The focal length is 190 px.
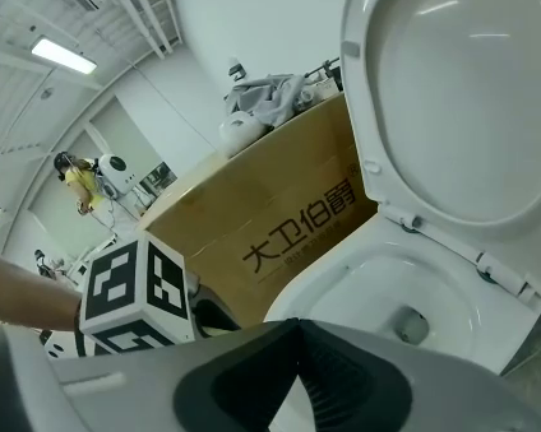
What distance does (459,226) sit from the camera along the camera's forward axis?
0.189m

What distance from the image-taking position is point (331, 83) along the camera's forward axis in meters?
0.456

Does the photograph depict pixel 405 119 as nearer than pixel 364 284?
Yes

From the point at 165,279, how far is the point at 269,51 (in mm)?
1120

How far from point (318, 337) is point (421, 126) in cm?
27.3

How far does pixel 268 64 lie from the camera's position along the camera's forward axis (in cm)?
92.7

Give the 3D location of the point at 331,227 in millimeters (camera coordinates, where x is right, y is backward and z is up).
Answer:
(161, -498, -30)

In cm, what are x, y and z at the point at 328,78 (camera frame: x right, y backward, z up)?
(14.6, -45.4, 37.8)

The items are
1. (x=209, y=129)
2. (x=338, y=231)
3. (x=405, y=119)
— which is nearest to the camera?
(x=405, y=119)

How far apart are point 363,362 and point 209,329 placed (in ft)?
0.735

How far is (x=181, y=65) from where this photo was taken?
102.48 inches

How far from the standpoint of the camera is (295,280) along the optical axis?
1.290 feet

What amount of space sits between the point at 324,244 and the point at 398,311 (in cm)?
25.8

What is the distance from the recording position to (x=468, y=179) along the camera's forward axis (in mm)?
158

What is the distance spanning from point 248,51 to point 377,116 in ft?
3.977

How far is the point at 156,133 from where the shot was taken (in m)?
2.971

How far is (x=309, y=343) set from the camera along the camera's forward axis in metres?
0.086

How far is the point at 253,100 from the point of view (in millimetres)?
509

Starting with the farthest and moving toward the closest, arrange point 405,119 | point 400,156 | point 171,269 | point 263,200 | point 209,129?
point 209,129, point 263,200, point 400,156, point 405,119, point 171,269

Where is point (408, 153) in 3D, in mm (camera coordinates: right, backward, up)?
(201, -238, 97)

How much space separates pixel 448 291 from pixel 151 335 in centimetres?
41.3

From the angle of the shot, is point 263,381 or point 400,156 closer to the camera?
point 263,381

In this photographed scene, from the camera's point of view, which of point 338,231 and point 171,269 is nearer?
point 171,269
